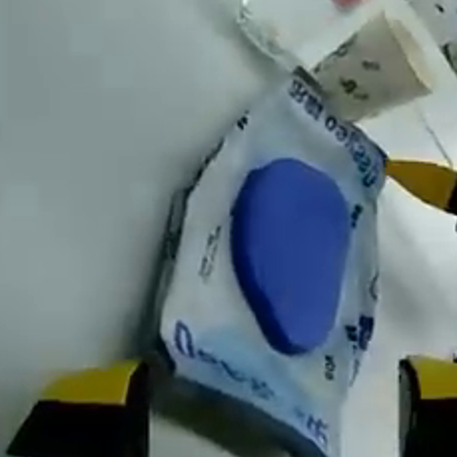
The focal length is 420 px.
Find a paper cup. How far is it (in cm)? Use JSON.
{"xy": [378, 72], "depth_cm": 25.7}
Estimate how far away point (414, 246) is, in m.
0.334
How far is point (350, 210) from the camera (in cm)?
25.8
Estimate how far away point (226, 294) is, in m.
0.157
